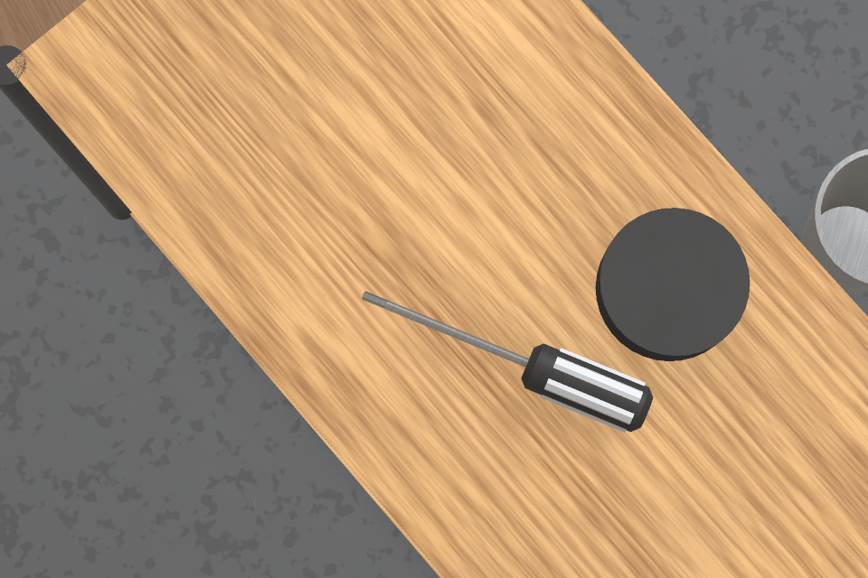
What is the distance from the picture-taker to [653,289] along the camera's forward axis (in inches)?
29.27

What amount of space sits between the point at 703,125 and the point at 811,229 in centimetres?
11.3

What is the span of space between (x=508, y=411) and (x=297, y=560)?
12.85 inches

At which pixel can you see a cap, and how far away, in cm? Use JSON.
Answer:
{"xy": [672, 284], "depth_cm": 74.4}

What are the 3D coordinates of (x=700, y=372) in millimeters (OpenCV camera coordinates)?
(109, 34, 759)

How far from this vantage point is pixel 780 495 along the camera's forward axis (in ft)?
2.466

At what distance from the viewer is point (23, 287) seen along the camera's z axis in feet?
3.507

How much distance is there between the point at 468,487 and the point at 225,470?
33.1cm

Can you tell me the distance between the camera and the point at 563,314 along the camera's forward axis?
76.2cm

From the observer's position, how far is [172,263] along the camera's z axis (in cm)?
106.4

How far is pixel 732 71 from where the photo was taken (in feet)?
3.578

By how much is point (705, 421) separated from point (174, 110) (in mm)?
255

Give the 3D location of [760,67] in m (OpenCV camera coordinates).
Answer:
(0.192, -0.131, 1.091)

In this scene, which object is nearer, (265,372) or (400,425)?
(400,425)

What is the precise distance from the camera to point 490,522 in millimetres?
749

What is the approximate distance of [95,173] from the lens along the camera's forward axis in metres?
0.958

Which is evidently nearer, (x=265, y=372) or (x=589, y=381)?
(x=589, y=381)
